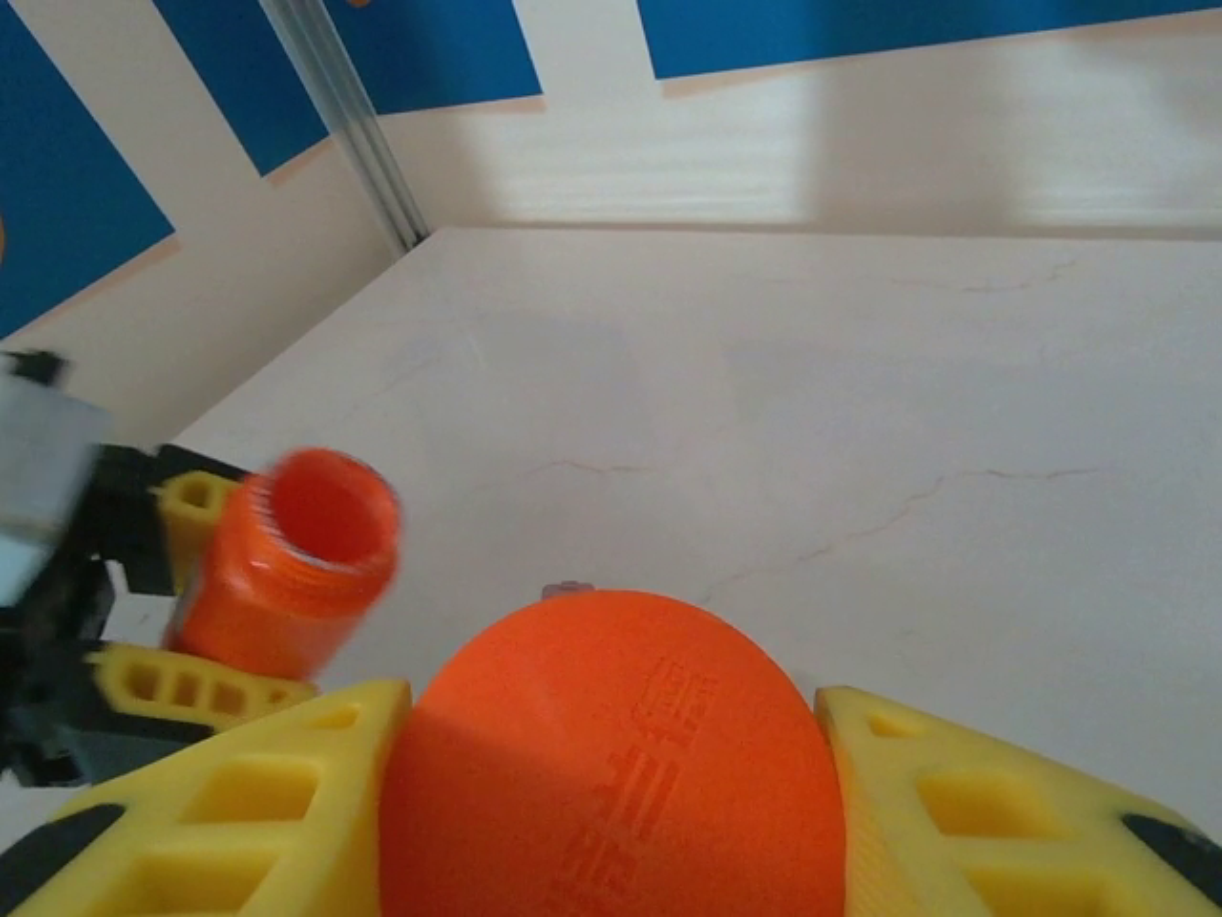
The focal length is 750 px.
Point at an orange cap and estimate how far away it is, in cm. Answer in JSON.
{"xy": [611, 763], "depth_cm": 7.9}
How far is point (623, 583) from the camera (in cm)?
39.7
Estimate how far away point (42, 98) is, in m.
0.621
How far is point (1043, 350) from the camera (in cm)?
43.0
